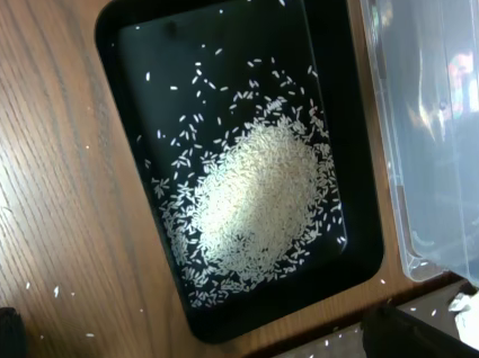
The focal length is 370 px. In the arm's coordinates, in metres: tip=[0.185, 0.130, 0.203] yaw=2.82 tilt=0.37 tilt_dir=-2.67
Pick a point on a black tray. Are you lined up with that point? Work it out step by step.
Black tray: pixel (157, 27)
Where the gripper would land: (122, 187)
Gap right in the image ≈ 0.029 m
Gap up in the image ≈ 0.124 m
Image right, in the arm's axes = (cos(yaw), sin(yaw)) = (cos(2.82), sin(2.82)) = (-0.949, 0.316)
Image up, in the arm's axes = (-sin(yaw), cos(yaw)) = (-0.316, -0.949)
Move = gap right × image right + gap up × image up = 0.029 × (-0.949, 0.316) + 0.124 × (-0.316, -0.949) = (-0.067, -0.109) m
Goal = tip + move = (0.185, 0.130) + (-0.067, -0.109) = (0.118, 0.021) m
Distance to move = √((-0.067)² + (-0.109)²) = 0.128 m
Lined up (within 0.02 m)? 0.128 ≥ 0.02, so no
